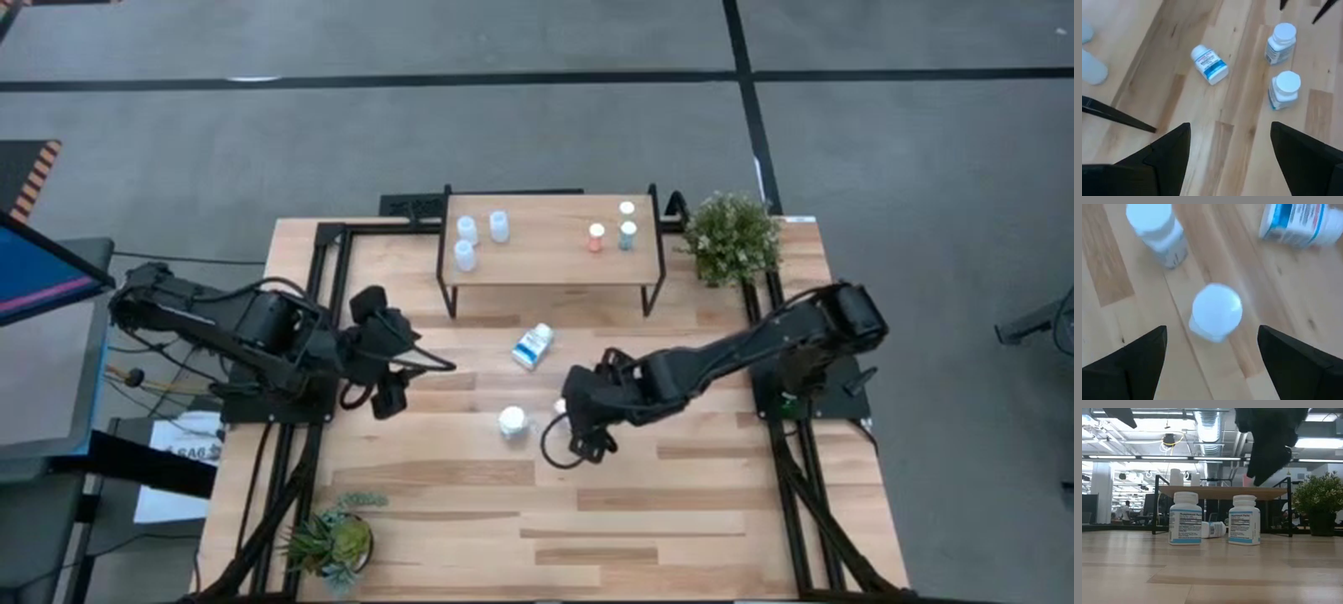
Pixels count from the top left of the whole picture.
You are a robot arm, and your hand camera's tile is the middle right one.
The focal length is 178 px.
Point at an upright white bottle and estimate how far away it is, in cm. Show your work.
Location: (1215, 314)
Endpoints: (1193, 301), (1238, 323)
Size in the image = √((1238 - 1193)² + (323 - 301)²) = 50 px
Physical size ≈ 4.0 cm
Depth = focal length × physical size / size in the image = 178 × 4.0 / 50 = 14.2 cm
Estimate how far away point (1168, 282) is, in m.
0.227
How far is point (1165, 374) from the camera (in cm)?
21.3
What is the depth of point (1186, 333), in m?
0.218
